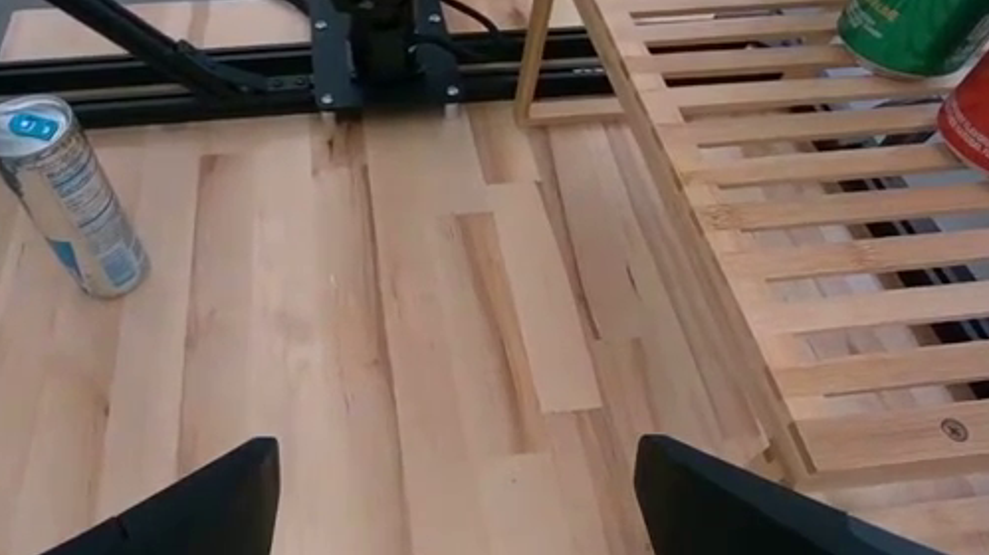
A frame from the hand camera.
If the silver can seen at (28, 135) and the green can seen at (914, 30) traded places in a tray, with the green can seen at (914, 30) moving to where the silver can seen at (28, 135) is, which way in the image would the green can seen at (914, 30) move, right or left?
A) right
B) left
B
For someone being photographed and looking back at this camera, is the silver can seen at (28, 135) on their right or left?
A) right
B) left
A
